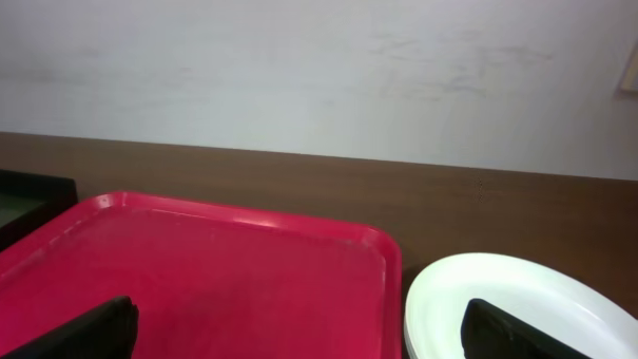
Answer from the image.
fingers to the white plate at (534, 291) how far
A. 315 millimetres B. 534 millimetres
A
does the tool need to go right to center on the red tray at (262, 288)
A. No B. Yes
A
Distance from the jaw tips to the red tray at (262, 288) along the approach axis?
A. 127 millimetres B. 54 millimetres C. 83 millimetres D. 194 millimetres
D
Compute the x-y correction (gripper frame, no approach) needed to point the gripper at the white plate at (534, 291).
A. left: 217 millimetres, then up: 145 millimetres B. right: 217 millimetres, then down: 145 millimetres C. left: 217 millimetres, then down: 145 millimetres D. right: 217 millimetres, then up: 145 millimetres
B
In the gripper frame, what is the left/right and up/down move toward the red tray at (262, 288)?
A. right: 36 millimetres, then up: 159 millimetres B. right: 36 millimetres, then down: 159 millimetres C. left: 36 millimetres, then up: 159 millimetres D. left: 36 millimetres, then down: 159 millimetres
D
